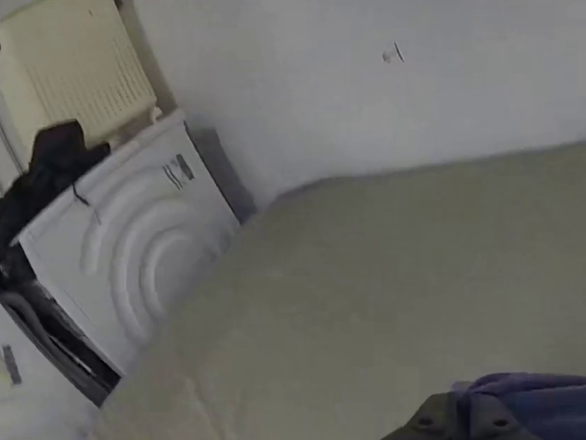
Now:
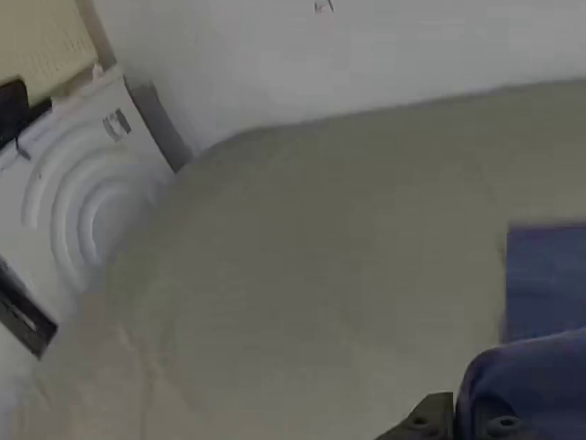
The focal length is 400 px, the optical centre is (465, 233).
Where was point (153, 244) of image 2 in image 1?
[221, 300]
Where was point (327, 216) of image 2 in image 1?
[411, 286]
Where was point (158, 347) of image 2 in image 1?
[235, 418]
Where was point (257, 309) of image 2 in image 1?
[344, 388]
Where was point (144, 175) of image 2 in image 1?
[208, 225]
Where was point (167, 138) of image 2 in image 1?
[228, 183]
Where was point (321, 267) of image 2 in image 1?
[411, 346]
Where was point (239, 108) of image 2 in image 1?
[304, 156]
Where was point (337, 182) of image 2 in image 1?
[418, 247]
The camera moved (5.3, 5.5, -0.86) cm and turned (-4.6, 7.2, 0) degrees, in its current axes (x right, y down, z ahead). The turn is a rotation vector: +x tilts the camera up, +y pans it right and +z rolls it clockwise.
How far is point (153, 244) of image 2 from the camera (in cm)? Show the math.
Same point in image 1: (221, 300)
Lens distortion: too large to triangulate
Depth ≈ 60.6 cm
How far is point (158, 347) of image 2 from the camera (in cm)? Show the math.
Same point in image 1: (235, 418)
Lens distortion: too large to triangulate
Depth ≈ 40.5 cm
